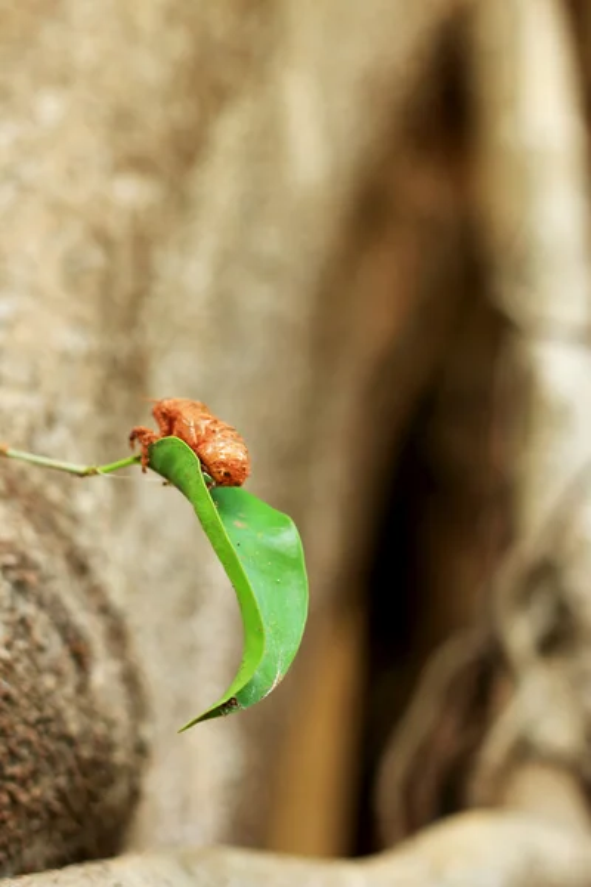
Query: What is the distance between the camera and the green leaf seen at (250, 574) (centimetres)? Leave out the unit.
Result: 26.8
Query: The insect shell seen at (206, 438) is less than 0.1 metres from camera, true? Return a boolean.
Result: false
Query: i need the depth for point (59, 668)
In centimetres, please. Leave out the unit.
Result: 33.8
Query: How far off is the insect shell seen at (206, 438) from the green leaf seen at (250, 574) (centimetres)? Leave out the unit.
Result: 2.9
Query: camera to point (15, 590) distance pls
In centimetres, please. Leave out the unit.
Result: 32.5
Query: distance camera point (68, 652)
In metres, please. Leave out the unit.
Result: 0.345
